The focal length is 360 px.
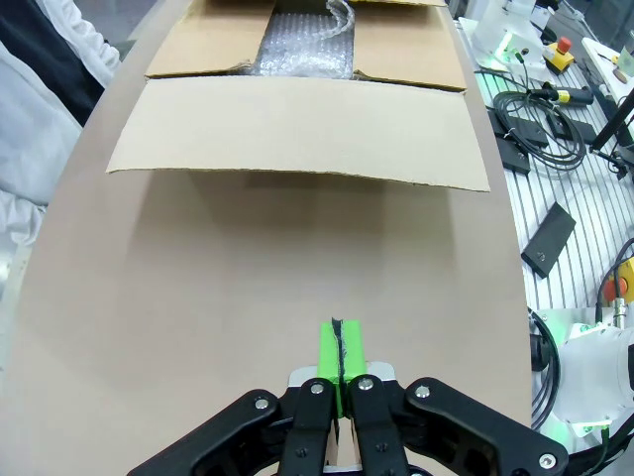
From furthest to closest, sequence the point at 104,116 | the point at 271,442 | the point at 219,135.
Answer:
1. the point at 104,116
2. the point at 219,135
3. the point at 271,442

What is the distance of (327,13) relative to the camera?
0.429 metres

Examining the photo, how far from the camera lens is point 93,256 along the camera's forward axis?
13.75 inches

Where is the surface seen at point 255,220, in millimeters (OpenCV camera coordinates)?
(-71, -35, 378)

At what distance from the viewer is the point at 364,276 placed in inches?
14.15

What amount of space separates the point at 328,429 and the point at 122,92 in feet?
1.840

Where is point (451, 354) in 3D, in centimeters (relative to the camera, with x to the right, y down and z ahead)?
(12.9, 10.1, 33.1)

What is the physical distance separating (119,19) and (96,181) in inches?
93.64

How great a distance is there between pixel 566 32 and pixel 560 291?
3140mm

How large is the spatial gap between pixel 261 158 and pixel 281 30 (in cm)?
24.6

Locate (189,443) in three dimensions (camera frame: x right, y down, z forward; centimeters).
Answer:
(-3.5, 5.0, 8.1)

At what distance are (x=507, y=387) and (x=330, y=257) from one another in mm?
232

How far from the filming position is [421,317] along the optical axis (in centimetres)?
34.5

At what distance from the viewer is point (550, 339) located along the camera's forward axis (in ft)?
1.433

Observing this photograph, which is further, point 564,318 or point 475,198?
point 564,318

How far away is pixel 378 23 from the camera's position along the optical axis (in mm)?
380

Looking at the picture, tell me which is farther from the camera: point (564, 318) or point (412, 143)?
point (564, 318)

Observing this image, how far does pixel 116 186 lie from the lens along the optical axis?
38.6cm

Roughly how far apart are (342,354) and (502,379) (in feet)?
0.919

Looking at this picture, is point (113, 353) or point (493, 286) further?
point (493, 286)

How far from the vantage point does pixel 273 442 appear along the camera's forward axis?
98 millimetres

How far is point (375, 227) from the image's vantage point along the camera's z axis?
382 millimetres

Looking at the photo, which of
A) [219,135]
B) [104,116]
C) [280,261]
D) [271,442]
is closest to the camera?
[271,442]
